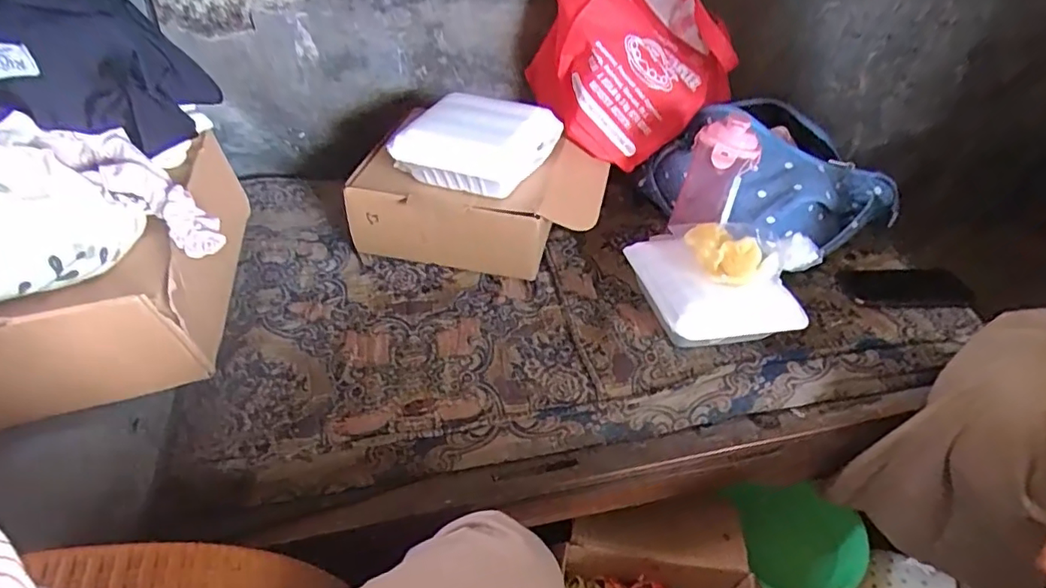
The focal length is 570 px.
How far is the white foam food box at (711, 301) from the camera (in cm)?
71.8
